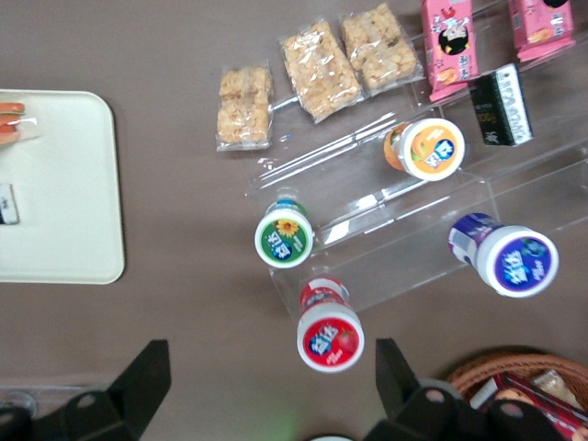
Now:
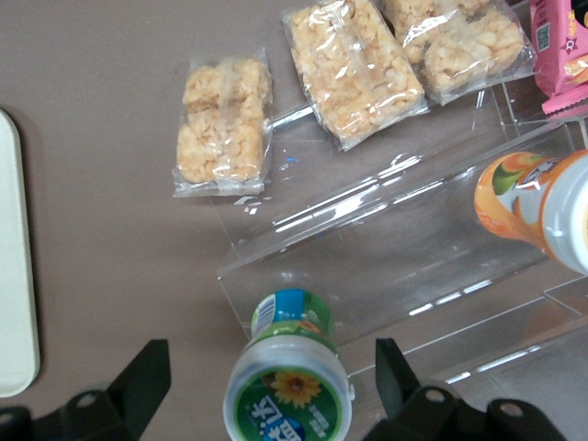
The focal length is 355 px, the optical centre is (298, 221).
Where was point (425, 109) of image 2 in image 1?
[362, 99]
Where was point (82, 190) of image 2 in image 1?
[152, 150]
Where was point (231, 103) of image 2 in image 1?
[248, 95]
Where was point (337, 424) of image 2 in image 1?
[306, 245]
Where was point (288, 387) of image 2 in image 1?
[284, 227]
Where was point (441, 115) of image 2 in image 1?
[376, 102]
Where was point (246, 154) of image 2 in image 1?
[259, 125]
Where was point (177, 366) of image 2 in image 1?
[213, 264]
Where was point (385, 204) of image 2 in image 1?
[344, 157]
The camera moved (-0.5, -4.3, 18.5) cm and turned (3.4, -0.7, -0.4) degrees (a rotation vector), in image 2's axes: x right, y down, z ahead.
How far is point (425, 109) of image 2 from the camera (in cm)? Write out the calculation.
In image 1: (362, 99)
Lens distortion: small
Corrected for the turn = (362, 99) rotated by (-3.4, 0.7, 0.4) degrees = (366, 122)
Shift in x = 366 - 425 = -59 px
Pixels from centre = 366 - 298 = 68 px
Depth = (focal length * move right - pixels from centre * move ahead) / shift = (355 * (-0.5) - 68 * 18.5) / (-59) = (-177.5 - 1258) / (-59) = -1435.5 / (-59) = 24.3 cm
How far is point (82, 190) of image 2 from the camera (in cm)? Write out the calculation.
In image 1: (152, 150)
Lens distortion: small
Corrected for the turn = (152, 150) rotated by (-3.4, 0.7, 0.4) degrees = (159, 171)
Shift in x = 159 - 82 = 77 px
Pixels from centre = 159 - 298 = -139 px
Depth = (focal length * move right - pixels from centre * move ahead) / shift = (355 * (-0.5) - (-139) * 18.5) / 77 = (-177.5 - (-2571.5)) / 77 = 2394 / 77 = 31.1 cm
